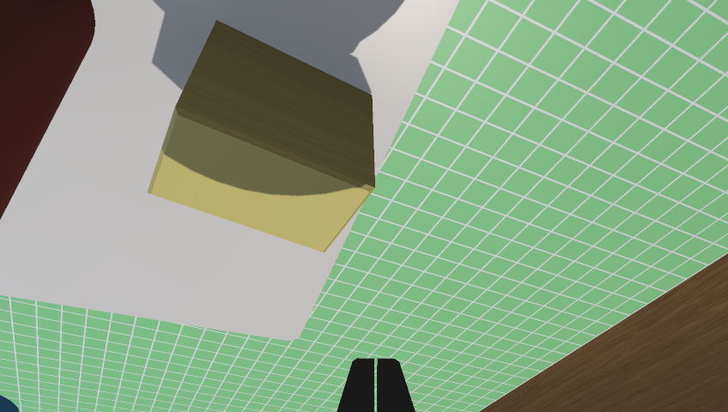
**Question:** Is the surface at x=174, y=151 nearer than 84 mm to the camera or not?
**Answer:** No

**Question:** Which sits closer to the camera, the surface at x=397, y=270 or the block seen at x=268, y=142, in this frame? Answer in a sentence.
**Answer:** The block seen at x=268, y=142 is in front.

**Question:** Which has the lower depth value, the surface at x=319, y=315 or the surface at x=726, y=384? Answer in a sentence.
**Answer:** The surface at x=319, y=315 is closer.

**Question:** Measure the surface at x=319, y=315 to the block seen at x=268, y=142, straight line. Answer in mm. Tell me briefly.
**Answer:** Approximately 198 mm.

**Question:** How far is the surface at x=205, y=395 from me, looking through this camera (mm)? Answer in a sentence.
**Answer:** The camera is 409 mm from the surface at x=205, y=395.

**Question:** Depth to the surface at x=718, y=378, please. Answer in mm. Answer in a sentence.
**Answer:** It's roughly 2004 mm from the lens.

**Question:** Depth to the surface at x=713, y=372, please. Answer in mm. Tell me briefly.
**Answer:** Around 1959 mm.

